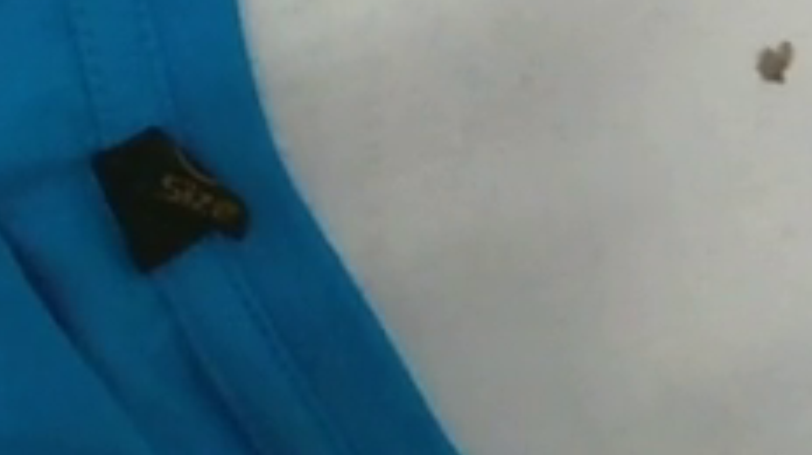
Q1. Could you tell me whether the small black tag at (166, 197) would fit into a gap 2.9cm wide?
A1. Yes.

